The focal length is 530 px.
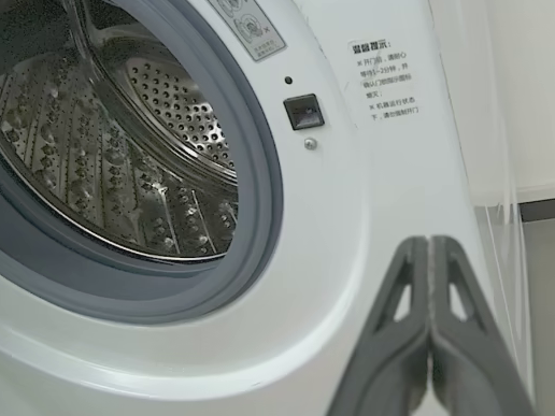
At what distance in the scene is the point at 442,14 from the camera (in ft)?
1.025

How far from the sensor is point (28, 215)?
602mm

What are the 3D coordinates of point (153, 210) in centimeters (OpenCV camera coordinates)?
(-17.1, 0.4, 82.7)

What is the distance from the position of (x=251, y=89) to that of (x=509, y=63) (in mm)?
626

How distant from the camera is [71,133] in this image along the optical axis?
2.668 feet

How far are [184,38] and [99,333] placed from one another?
1.082 ft

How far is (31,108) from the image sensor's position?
776 millimetres

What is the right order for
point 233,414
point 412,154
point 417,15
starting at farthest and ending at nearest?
point 233,414 > point 412,154 > point 417,15

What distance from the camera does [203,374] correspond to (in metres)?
0.548

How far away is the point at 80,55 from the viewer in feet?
2.733

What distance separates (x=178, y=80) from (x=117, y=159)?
0.480 ft

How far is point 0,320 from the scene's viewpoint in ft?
2.000

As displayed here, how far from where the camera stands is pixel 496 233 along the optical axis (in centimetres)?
43.8

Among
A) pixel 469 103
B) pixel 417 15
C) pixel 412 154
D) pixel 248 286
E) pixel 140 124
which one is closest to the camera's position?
pixel 417 15

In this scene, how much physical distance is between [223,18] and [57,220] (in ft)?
1.172

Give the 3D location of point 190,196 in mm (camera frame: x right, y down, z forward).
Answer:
(-120, -17, 827)

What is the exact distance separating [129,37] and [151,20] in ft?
1.525

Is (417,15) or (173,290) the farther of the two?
(173,290)

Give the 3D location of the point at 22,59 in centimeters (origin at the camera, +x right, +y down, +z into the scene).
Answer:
(-30.2, -18.0, 74.1)

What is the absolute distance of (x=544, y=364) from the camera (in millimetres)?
666

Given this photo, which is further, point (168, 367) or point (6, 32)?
point (6, 32)

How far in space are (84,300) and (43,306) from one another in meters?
0.054

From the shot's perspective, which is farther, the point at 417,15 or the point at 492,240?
the point at 492,240
